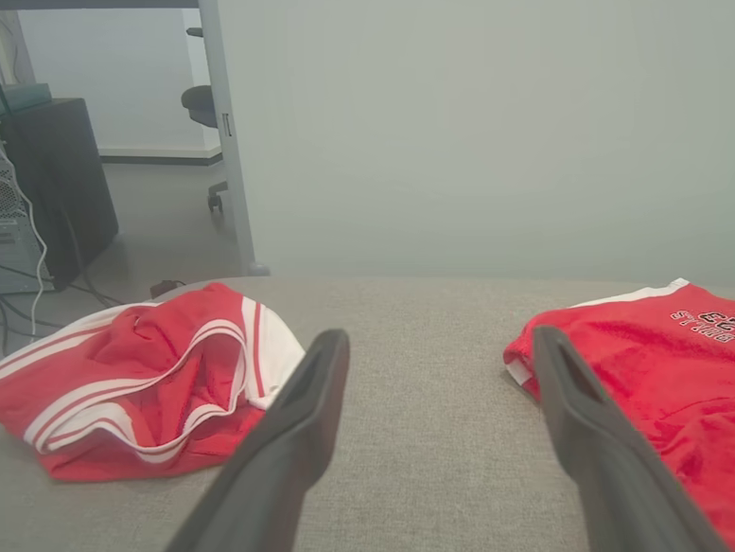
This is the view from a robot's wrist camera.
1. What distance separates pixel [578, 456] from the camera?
approximately 0.073 metres
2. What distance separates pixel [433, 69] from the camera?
approximately 0.735 metres
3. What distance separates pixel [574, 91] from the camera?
approximately 0.706 metres
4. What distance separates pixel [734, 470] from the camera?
approximately 0.229 metres
